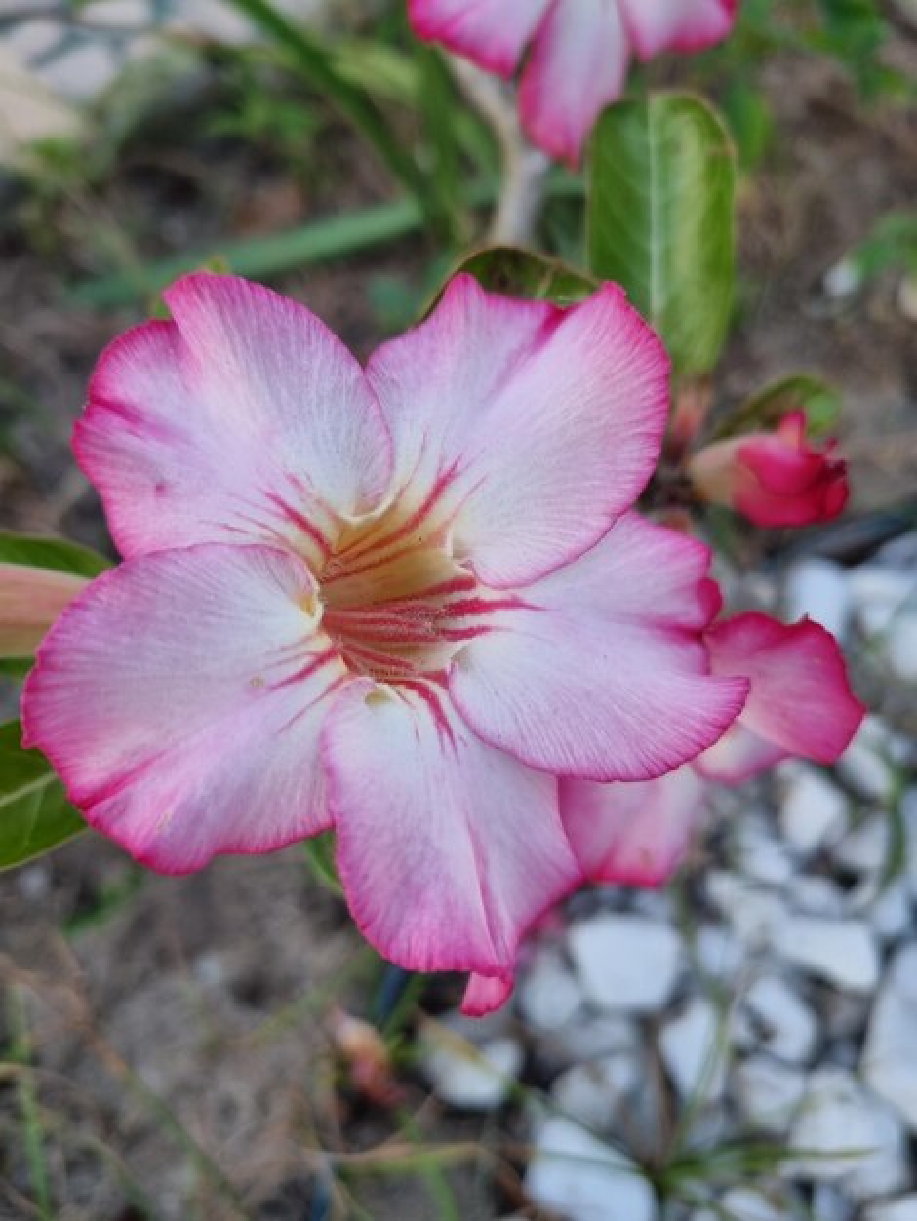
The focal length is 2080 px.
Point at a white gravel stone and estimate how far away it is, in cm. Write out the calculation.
Pixel: (847, 1136)
Opposite edges: (808, 1081), (888, 1192)
Size in the image = √((888 − 808)² + (1192 − 1081)²) = 137 px
Physical size ≈ 2.3 cm
Depth = focal length × physical size / size in the image = 2080 × 2.3 / 137 = 34.9 cm
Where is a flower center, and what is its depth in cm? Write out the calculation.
Pixel: (398, 597)
Opposite edges: (379, 517), (420, 675)
Size in the image = √((420 − 379)² + (675 − 517)²) = 163 px
Physical size ≈ 1.7 cm
Depth = focal length × physical size / size in the image = 2080 × 1.7 / 163 = 21.7 cm
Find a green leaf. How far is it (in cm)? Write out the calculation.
Pixel: (668, 219)
Opposite edges: (646, 98), (693, 375)
Size in the image = √((693 − 646)² + (375 − 98)²) = 281 px
Physical size ≈ 3.4 cm
Depth = focal length × physical size / size in the image = 2080 × 3.4 / 281 = 25.2 cm
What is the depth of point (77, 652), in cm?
18.4
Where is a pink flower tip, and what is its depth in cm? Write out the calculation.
Pixel: (773, 476)
Opposite edges: (689, 467), (847, 486)
Size in the image = √((847 − 689)² + (486 − 467)²) = 159 px
Physical size ≈ 1.7 cm
Depth = focal length × physical size / size in the image = 2080 × 1.7 / 159 = 22.2 cm
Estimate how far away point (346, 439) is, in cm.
20.4
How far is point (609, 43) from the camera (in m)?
0.266
